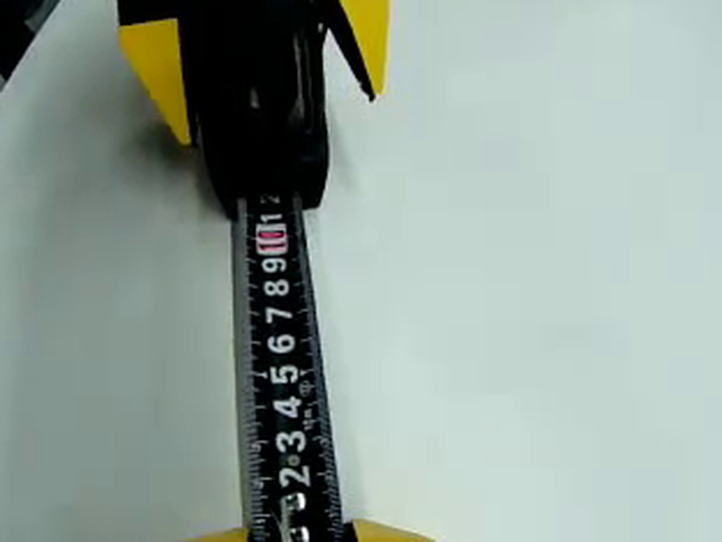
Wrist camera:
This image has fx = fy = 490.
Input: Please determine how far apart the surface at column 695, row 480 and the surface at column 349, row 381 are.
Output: approximately 5.0in
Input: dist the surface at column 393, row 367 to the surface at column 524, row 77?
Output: approximately 7.3in
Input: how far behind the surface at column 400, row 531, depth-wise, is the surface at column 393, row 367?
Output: approximately 2.1in
